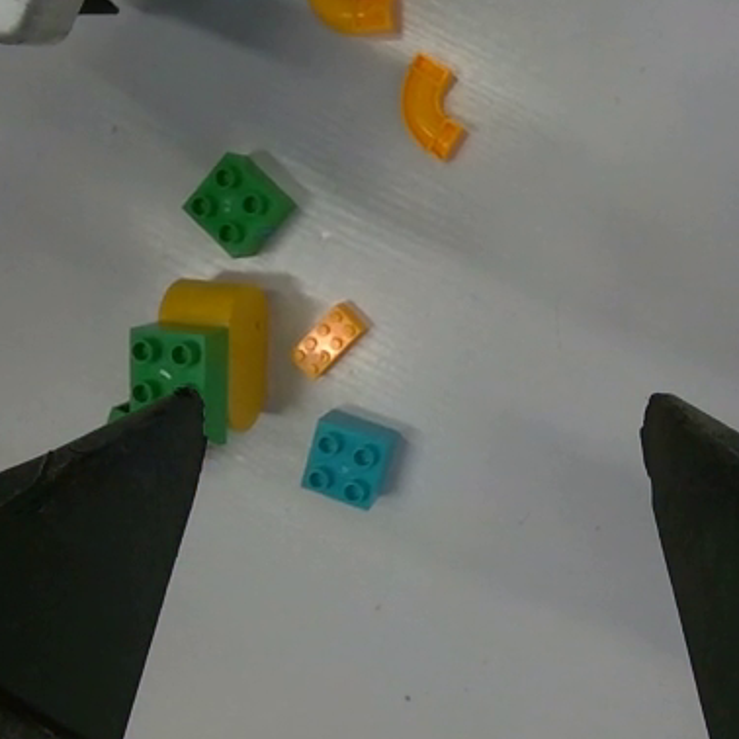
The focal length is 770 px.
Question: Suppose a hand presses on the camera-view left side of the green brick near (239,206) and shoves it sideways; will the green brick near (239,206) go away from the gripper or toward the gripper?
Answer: Toward the gripper

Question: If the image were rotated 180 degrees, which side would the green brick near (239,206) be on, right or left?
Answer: Right

